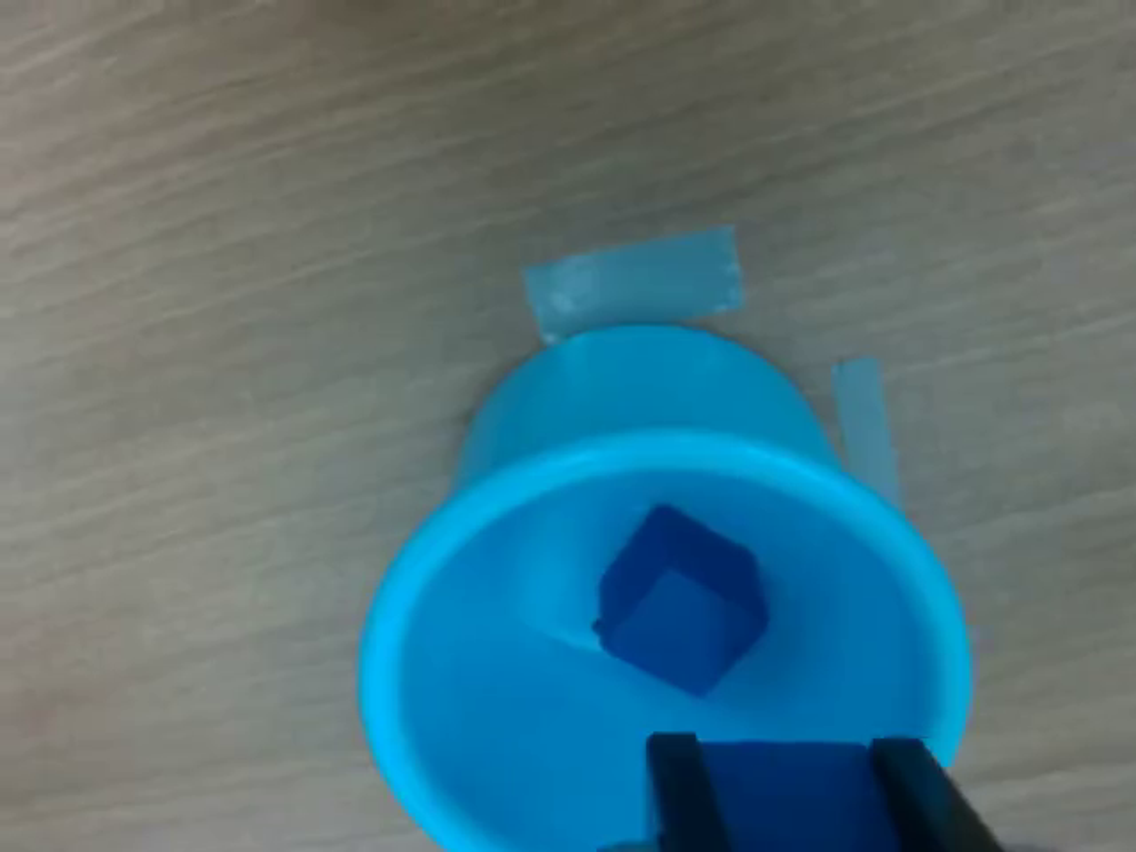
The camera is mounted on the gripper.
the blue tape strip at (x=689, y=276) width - 16 mm
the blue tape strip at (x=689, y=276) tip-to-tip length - 44 mm
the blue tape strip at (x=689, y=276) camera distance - 225 mm
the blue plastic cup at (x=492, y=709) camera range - 220 mm
